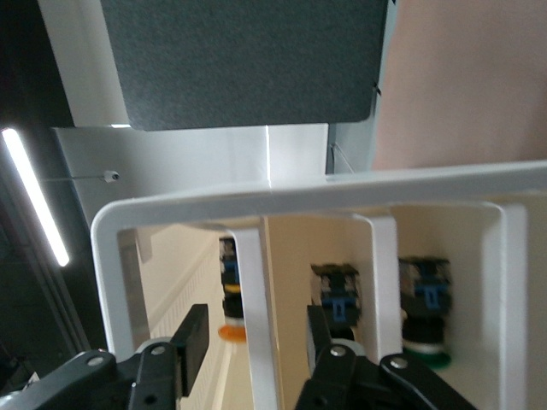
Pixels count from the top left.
Report the point-to-point distance between the surface at 416,28 and the button at 229,328. Give it in centimeters. 45.5
Compute the norm of the vector from the surface at 155,304 to the surface at 489,225. Give it in centimeters. 19.1
What distance separates the button at 229,328 from the camera, in centimeters? 23.9
what depth is the surface at 504,123 at
Give it in centimeters. 29.5
quick check: the surface at 410,388 or the surface at 140,273 closer to cam? surface at 410,388
